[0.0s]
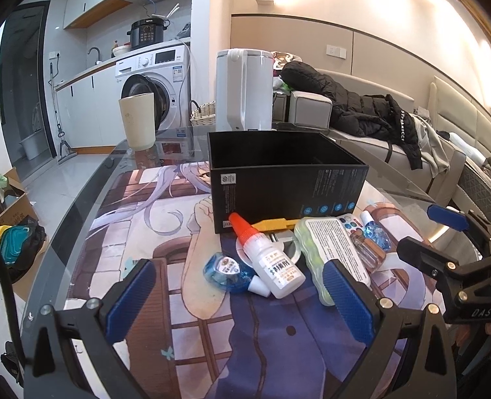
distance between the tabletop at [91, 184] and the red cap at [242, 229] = 0.311 m
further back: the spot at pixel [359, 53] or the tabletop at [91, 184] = the spot at pixel [359, 53]
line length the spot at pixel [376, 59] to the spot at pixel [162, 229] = 1.947 m
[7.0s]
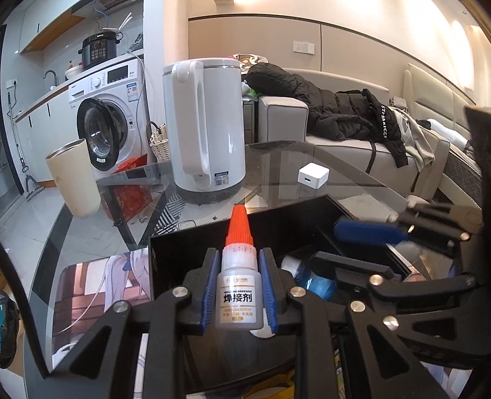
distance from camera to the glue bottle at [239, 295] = 0.094 m
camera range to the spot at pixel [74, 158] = 0.219 m
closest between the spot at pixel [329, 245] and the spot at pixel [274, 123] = the spot at pixel [329, 245]
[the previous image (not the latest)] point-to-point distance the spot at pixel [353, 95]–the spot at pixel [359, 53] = 0.576 m
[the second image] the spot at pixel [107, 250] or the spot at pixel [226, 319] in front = the spot at pixel [226, 319]
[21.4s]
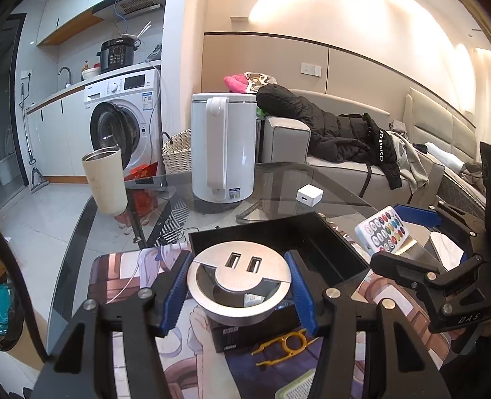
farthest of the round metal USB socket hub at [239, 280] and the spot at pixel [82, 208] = the spot at pixel [82, 208]
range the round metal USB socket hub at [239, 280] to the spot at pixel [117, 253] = 0.261 m
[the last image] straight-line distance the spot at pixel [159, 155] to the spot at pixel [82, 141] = 0.783 m
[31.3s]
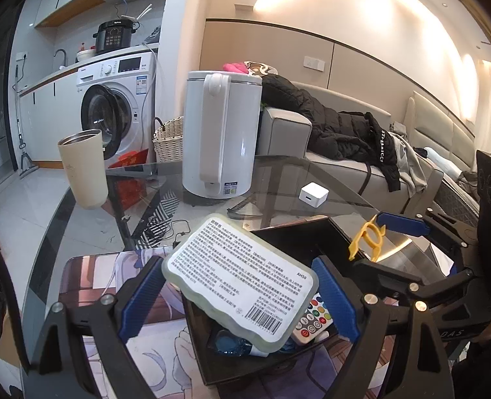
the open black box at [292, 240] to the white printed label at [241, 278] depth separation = 0.118 m
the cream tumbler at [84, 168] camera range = 0.234 m
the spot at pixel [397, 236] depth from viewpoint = 0.339 m
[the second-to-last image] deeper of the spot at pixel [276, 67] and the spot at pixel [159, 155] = the spot at pixel [276, 67]
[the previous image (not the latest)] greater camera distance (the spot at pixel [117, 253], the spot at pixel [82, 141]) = the spot at pixel [82, 141]
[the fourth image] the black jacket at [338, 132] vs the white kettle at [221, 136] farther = the black jacket
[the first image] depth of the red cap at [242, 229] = 0.160 m
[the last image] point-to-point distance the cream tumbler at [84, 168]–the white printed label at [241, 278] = 0.300 m
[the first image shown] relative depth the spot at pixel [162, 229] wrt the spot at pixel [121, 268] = 0.048 m
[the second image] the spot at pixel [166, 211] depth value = 0.296 m
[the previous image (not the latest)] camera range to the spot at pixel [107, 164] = 0.289 m
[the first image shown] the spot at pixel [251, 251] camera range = 0.146 m
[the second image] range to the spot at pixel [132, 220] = 0.274 m
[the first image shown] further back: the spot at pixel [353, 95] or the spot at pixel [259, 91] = the spot at pixel [353, 95]
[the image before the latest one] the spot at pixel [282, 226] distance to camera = 0.257 m
